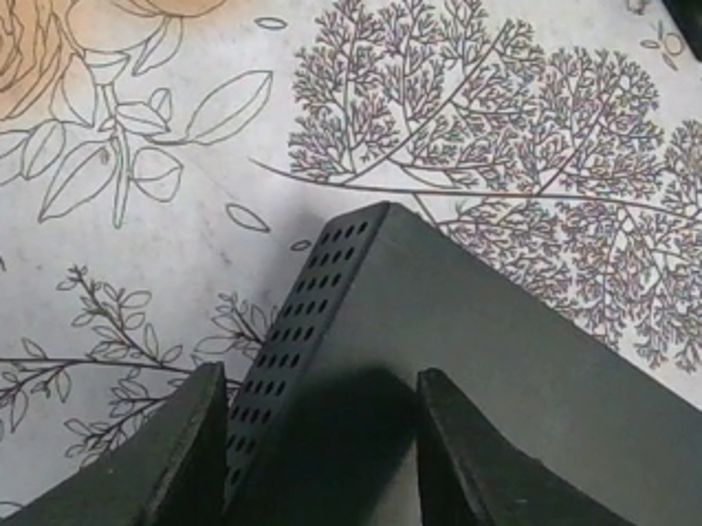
If I'm looking through this camera, how far away is the spot at [366, 505]?
Options: 4.2 centimeters | 2.3 centimeters | 14.7 centimeters | 7.9 centimeters
14.7 centimeters
depth from camera for the spot at [406, 476]
Options: 10.7 centimeters | 21.1 centimeters | 15.1 centimeters | 7.7 centimeters
15.1 centimeters
So how far is the spot at [366, 505] from the spot at [406, 476]? (in cm)
0.8 centimeters.
What's the distance between the spot at [643, 100] and the spot at [199, 313]?
Options: 11.3 centimeters | 7.0 centimeters | 4.3 centimeters
11.3 centimeters
